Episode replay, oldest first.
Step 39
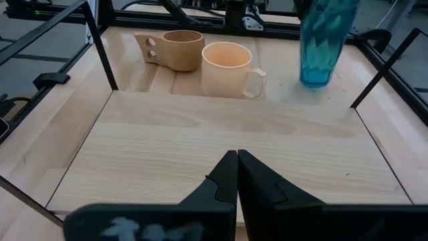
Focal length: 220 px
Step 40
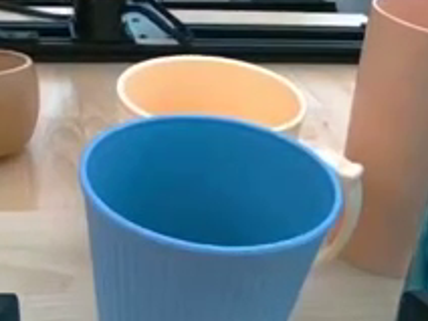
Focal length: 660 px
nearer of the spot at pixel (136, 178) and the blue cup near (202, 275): blue cup near (202, 275)
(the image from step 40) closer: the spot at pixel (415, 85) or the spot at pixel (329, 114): spot at pixel (415, 85)
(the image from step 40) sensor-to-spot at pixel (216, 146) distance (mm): 244
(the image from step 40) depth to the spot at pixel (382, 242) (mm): 342
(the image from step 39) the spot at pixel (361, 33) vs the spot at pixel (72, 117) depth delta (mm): 248
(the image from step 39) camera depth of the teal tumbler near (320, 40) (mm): 370
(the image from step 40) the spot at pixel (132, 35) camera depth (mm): 697
